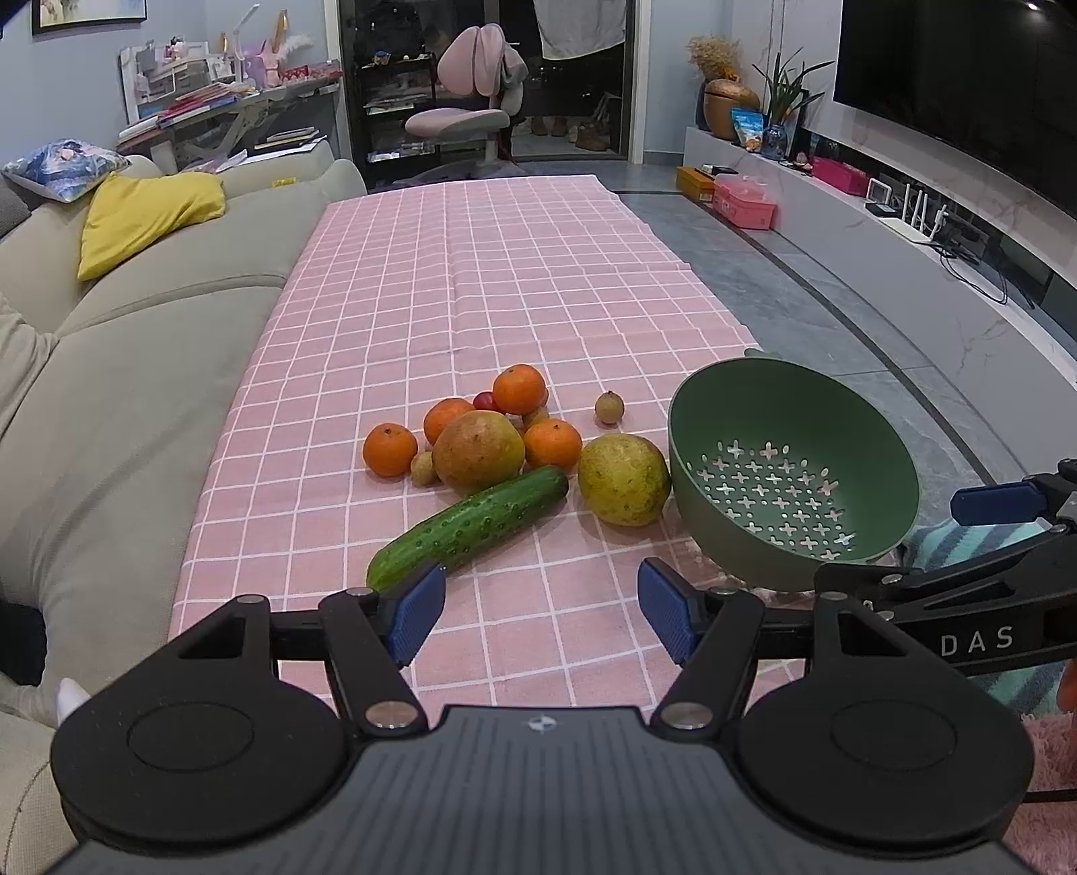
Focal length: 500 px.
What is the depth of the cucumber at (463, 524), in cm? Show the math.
True span ~ 3.7 cm
Edges: (453, 505), (479, 554)
Span in pixels = sqrt((479 - 453)**2 + (554 - 505)**2) = 55 px
Distance = focal length * true span / span in pixels = 500 * 3.7 / 55 = 33.6 cm
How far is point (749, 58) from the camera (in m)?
1.930
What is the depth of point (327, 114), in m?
2.123
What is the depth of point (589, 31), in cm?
250.1
